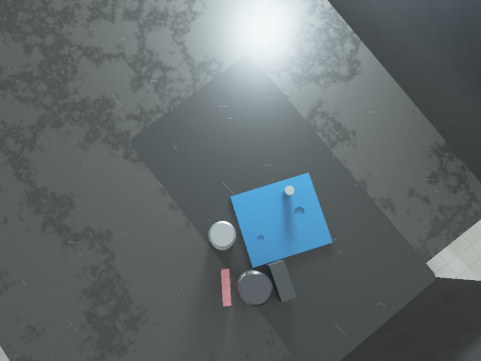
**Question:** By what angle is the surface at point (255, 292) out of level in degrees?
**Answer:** approximately 0 degrees

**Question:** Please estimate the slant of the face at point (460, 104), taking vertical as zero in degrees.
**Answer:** approximately 0 degrees

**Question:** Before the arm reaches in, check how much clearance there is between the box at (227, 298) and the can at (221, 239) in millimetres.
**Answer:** approximately 41 millimetres

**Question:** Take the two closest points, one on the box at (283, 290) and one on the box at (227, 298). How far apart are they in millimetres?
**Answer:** approximately 82 millimetres

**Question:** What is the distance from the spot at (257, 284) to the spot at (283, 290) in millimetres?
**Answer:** approximately 75 millimetres

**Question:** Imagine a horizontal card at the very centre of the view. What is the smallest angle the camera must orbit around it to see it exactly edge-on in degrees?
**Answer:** approximately 79 degrees

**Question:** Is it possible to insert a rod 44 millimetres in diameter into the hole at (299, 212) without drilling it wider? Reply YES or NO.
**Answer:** NO

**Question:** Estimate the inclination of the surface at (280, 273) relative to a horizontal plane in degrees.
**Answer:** approximately 0 degrees

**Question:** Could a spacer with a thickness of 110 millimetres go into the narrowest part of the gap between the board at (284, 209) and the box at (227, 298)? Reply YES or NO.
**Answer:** NO

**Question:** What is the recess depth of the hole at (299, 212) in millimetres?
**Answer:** approximately 5 millimetres

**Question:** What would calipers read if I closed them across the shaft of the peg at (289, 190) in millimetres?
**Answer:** approximately 20 millimetres

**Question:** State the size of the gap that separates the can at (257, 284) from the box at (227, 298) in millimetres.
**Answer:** approximately 16 millimetres

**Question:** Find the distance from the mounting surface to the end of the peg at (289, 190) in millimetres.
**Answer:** approximately 45 millimetres

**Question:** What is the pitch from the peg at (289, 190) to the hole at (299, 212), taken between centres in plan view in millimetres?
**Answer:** approximately 50 millimetres

